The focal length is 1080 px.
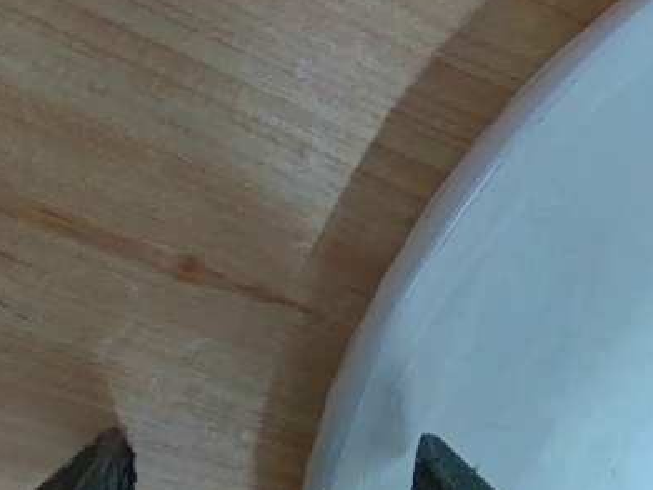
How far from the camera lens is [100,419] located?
0.481 ft

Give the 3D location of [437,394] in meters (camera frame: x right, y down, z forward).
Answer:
(0.015, 0.021, 0.154)

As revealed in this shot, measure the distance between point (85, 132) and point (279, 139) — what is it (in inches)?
0.96

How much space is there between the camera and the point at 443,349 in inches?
5.92

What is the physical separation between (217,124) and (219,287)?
23 millimetres

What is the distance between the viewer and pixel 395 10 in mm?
137

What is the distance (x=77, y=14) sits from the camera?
125 mm

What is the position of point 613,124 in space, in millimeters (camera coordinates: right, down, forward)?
(37, -15, 144)

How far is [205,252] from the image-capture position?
0.466 feet

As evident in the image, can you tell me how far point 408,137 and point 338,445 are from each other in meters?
0.042

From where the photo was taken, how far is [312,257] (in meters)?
0.147

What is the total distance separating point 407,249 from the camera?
142 mm

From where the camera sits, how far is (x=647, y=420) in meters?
0.168

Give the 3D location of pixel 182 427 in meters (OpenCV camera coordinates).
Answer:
(-0.021, 0.026, 0.151)

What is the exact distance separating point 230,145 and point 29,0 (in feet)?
0.098

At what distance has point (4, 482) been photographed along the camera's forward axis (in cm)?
14.6

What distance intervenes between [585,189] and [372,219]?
29 mm
